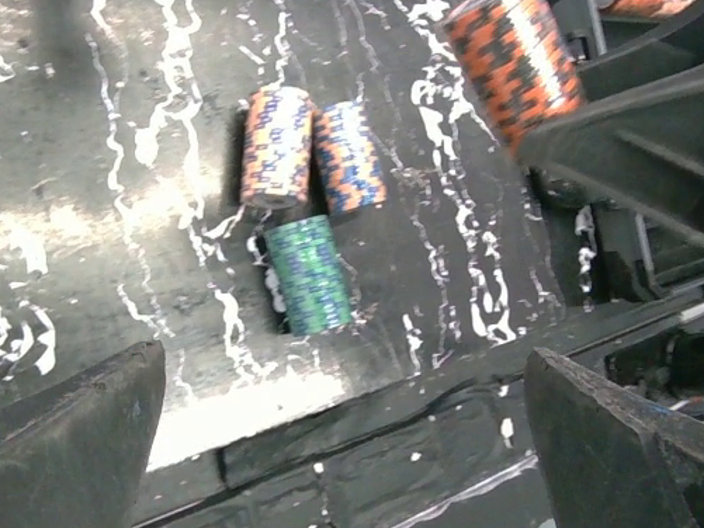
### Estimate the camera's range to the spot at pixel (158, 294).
0.352 m.

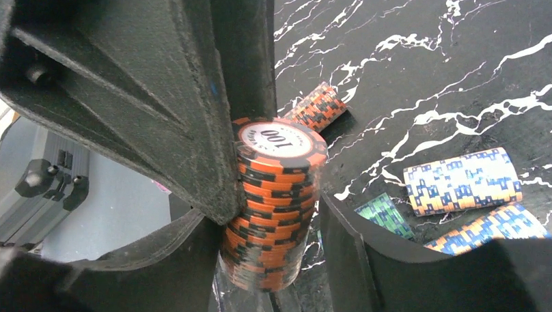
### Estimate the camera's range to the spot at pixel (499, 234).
0.184 m.

